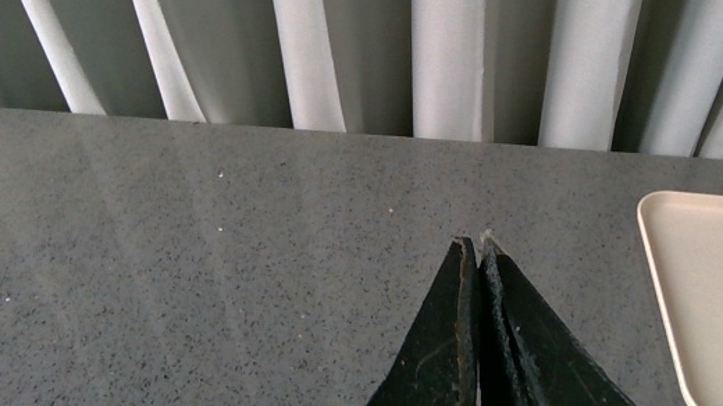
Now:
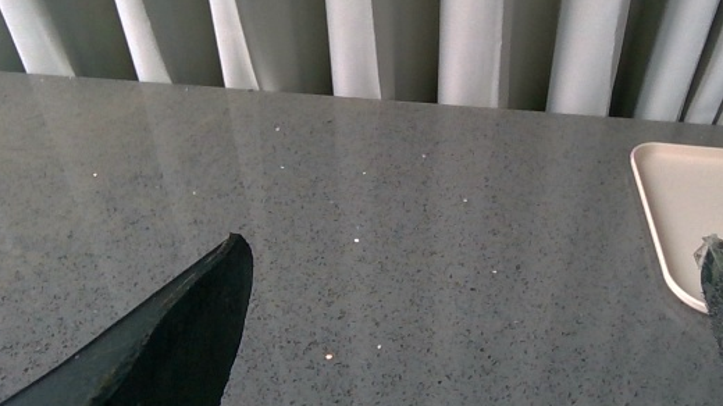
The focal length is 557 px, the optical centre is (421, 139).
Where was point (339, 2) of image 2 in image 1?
[290, 23]
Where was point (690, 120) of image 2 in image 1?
[706, 154]
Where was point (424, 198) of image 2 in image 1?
[387, 271]
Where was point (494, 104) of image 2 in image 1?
[477, 138]
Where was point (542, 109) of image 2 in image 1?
[534, 142]
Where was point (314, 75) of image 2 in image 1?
[274, 102]
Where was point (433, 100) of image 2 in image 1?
[407, 133]
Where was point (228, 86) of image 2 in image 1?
[171, 118]
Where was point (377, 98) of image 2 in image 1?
[341, 131]
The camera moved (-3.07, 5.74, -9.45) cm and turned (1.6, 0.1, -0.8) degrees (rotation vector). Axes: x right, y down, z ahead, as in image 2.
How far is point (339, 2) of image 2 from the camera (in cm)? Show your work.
Match in image 1: (290, 23)
Lens distortion: small
Without the rotation = (290, 23) rotated by (-1.6, -0.1, 0.8) degrees = (291, 37)
Parallax in x = 291 - 339 = -48 px
Pixels from centre = 291 - 421 = -130 px
Depth = (focal length * move right - pixels from centre * move ahead) / parallax = (557 * (-3.07) - (-130) * (-9.45)) / (-48) = (-1709.99 - 1228.5) / (-48) = -2938.49 / (-48) = 61.2 cm
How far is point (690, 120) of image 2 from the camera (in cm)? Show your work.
Match in image 1: (706, 154)
Lens distortion: small
Without the rotation = (706, 154) rotated by (-1.6, -0.1, 0.8) degrees = (705, 174)
Parallax in y = 174 - 120 = 54 px
Pixels from centre = 174 - 139 = 35 px
Depth = (focal length * move down - pixels from centre * move ahead) / parallax = (557 * 5.74 - 35 * (-9.45)) / 54 = (3197.18 - (-330.75)) / 54 = 3527.93 / 54 = 65.3 cm
